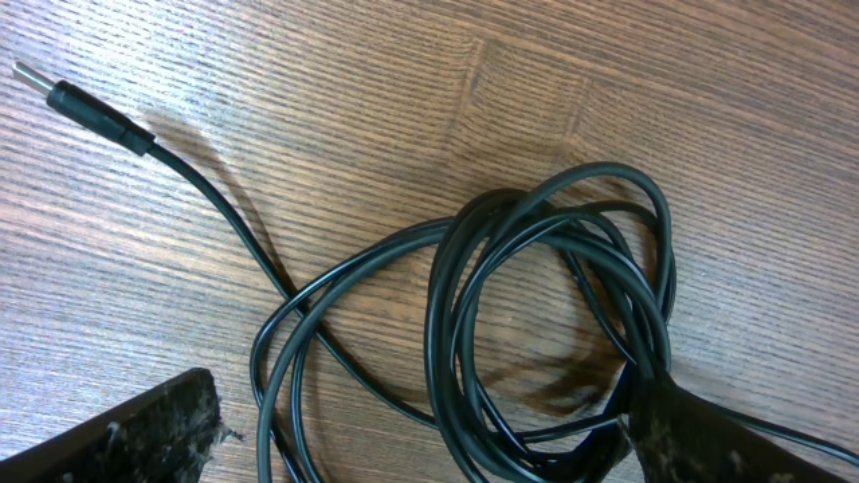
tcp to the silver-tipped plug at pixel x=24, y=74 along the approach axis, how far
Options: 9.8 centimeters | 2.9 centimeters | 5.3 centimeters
5.3 centimeters
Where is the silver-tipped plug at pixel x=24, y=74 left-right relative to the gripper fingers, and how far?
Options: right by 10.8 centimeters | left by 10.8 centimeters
left by 10.8 centimeters
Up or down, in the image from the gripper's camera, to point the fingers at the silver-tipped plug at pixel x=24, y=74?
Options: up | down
up
